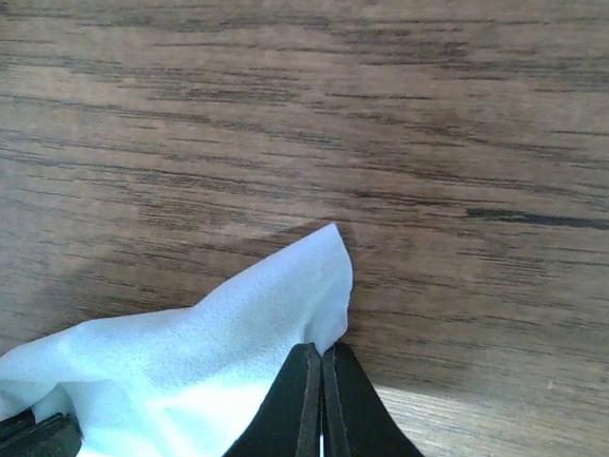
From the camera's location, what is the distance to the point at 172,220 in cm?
9.6

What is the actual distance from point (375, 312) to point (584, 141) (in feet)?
0.17

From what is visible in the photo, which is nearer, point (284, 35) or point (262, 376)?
point (284, 35)

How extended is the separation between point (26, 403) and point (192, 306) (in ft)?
0.22

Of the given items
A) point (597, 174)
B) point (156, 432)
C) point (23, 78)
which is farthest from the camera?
point (156, 432)

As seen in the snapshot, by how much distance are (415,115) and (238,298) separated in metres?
0.06

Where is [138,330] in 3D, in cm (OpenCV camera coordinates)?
(-4.2, 2.6, 10.5)

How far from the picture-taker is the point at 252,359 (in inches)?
3.89

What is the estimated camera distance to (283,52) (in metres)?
0.08

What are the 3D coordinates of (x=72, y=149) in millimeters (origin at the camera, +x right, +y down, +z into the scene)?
(-55, -19, 97)

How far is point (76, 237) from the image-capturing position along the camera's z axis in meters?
0.11

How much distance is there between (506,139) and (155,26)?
0.231 feet

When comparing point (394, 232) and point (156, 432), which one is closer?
point (394, 232)

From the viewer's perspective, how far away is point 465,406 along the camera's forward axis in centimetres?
9.2

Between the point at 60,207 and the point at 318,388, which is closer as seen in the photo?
the point at 318,388

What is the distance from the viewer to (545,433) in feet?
0.29

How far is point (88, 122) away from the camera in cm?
9.3

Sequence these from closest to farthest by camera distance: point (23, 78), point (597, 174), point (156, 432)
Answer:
point (597, 174) → point (23, 78) → point (156, 432)

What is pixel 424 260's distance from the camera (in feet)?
0.27

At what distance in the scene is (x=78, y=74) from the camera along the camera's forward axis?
90mm

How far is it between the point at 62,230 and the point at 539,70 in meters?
0.11

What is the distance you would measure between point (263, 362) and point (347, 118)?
5.9cm

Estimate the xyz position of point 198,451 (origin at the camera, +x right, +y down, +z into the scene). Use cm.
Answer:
(-2.9, 6.2, 11.7)
